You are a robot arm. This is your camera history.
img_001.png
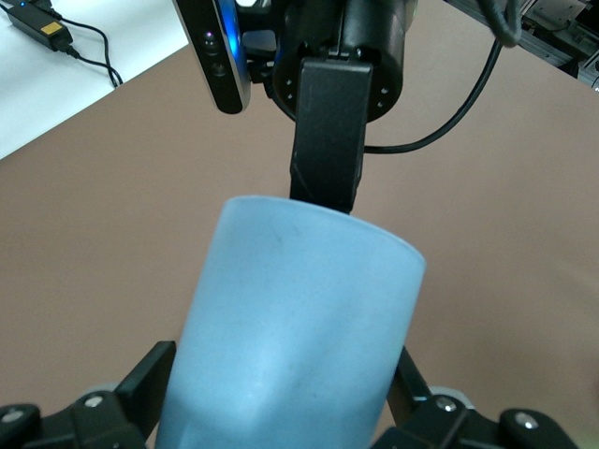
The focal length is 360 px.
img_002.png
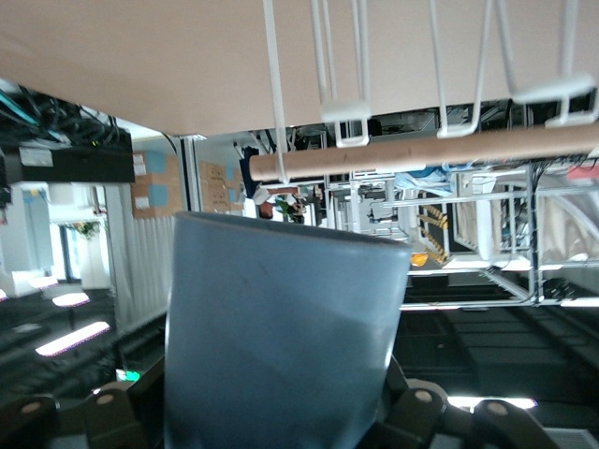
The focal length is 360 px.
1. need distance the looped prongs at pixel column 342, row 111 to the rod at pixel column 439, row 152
68 millimetres
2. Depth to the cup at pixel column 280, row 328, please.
97 millimetres
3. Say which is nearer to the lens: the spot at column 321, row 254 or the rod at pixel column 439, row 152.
the spot at column 321, row 254
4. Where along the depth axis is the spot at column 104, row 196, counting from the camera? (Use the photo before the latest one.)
548 millimetres
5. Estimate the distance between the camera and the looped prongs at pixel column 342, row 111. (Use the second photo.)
221 millimetres
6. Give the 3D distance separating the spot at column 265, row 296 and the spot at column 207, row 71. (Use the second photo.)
488 millimetres
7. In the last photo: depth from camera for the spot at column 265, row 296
96 millimetres
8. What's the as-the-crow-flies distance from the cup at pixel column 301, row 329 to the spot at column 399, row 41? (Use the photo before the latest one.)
150 millimetres
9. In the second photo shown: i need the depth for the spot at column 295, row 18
380 millimetres
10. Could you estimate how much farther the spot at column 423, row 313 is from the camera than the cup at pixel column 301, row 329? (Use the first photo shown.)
435 millimetres
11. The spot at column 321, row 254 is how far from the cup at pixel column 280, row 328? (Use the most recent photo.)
22 millimetres
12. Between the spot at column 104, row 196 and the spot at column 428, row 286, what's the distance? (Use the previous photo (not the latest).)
515 millimetres
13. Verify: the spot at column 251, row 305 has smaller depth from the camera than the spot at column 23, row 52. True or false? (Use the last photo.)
true
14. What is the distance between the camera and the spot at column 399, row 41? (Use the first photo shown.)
178 millimetres
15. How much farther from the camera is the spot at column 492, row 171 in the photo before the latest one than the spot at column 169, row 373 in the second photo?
581 millimetres
